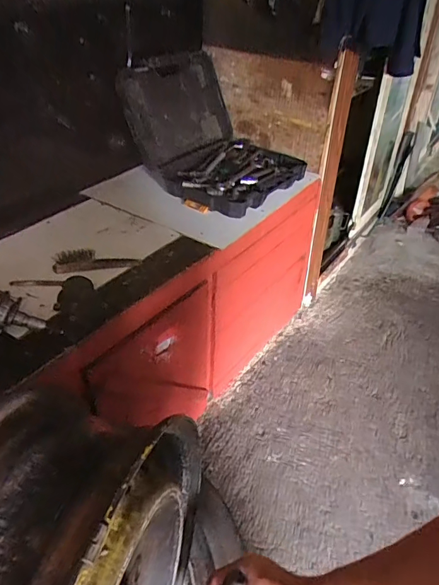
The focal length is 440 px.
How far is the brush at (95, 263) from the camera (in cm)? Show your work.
Edge pixels: (51, 267), (141, 259)
Actual size across the view ≈ 22.1 cm
Size in the image = √((141 - 51)² + (267 - 259)²) = 90 px
Distance from the camera = focal length × actual size / size in the image = 440 × 22.1 / 90 = 108.0 cm
